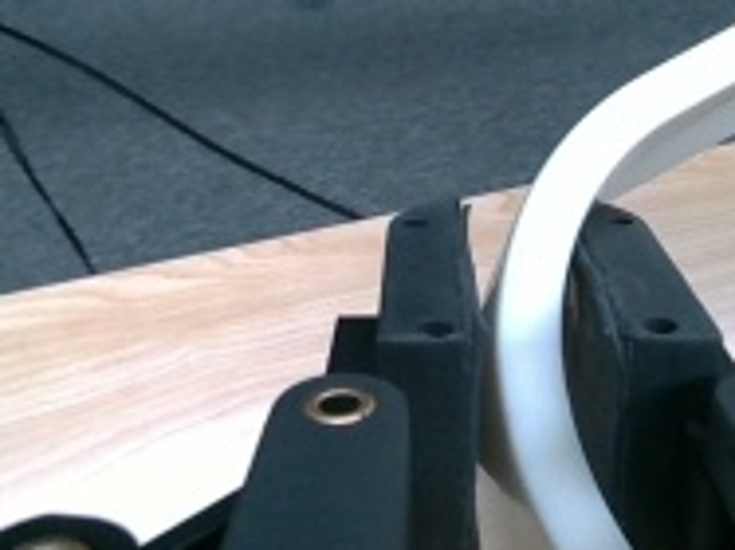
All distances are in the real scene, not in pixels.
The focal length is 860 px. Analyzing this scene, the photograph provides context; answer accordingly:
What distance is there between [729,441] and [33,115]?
1.437m

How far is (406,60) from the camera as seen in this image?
1485mm

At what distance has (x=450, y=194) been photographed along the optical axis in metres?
1.314

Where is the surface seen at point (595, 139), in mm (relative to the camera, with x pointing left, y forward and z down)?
(-28, 101, -16)

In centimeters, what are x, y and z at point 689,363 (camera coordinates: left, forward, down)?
(-2.9, 7.6, 0.8)

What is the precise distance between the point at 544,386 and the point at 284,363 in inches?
14.64

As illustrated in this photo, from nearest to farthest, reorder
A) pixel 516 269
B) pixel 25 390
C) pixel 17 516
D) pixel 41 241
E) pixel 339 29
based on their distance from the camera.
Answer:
pixel 516 269
pixel 17 516
pixel 25 390
pixel 41 241
pixel 339 29

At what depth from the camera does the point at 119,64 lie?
4.736ft

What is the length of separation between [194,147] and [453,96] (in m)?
0.440

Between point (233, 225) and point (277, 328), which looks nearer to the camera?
point (277, 328)

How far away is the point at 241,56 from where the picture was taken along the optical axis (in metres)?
1.467

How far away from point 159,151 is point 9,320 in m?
0.919

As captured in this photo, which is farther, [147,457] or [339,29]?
[339,29]

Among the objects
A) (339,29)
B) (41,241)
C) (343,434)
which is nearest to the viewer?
(343,434)

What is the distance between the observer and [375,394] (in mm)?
74

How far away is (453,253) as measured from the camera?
0.094 meters

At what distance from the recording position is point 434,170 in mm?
1342

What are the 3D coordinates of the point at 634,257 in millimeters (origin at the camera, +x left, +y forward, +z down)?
(-29, 90, -2)

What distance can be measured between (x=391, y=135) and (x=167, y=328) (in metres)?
0.968

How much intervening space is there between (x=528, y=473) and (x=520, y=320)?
0.63 inches

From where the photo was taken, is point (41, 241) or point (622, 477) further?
point (41, 241)

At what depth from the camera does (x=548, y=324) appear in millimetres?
89

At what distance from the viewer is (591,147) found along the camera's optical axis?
101 mm
